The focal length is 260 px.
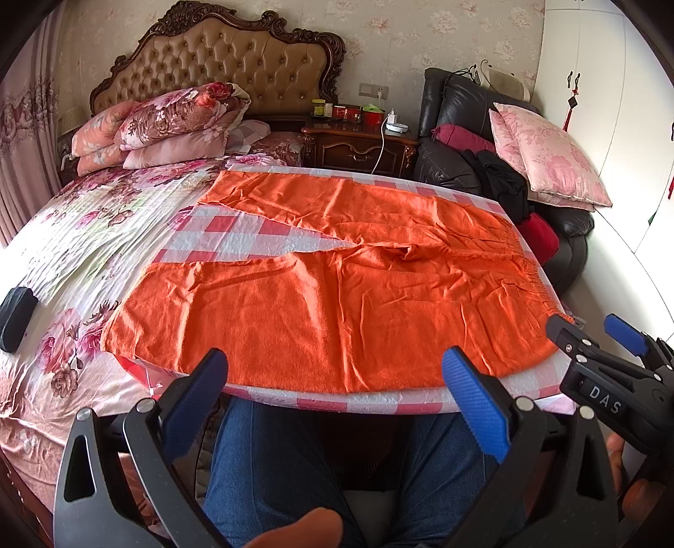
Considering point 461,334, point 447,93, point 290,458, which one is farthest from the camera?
point 447,93

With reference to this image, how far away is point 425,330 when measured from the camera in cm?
33.4

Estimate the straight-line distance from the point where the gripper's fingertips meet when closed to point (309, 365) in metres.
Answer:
0.178

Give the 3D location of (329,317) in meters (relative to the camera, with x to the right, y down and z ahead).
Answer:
(-0.008, 0.051, 0.337)

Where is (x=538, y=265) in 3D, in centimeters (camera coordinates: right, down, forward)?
(47.5, -2.9, 47.1)

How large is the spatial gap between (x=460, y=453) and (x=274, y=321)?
12.66 inches

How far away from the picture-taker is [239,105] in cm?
111.9

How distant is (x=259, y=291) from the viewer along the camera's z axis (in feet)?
1.186

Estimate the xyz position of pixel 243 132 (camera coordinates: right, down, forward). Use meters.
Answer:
(-0.498, -0.789, 1.192)

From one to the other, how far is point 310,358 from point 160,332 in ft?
0.700

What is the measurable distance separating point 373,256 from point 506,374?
26.3 centimetres

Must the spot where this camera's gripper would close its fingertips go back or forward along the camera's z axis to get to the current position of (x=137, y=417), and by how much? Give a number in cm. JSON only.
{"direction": "back", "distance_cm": 7.3}

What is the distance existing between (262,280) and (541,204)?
1256 mm

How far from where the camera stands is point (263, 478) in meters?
0.234

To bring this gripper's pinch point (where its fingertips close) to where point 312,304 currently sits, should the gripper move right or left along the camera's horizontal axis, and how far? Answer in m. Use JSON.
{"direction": "left", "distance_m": 0.031}

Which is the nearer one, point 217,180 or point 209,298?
point 209,298

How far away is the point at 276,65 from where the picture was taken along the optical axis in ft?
3.675

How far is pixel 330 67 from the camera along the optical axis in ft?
3.724

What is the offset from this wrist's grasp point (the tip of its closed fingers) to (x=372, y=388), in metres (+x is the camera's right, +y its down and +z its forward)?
(0.042, 0.090, 0.143)

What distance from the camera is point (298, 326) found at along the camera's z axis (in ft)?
1.071

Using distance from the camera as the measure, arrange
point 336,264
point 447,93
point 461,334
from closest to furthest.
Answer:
point 461,334
point 336,264
point 447,93

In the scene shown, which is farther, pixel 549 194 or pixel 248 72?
pixel 248 72

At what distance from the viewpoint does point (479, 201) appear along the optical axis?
2.135ft

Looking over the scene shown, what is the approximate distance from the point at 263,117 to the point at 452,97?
3.619 ft

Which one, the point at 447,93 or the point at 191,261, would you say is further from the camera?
the point at 447,93

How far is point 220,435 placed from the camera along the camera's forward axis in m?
0.292

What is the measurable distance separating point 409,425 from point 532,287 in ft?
1.130
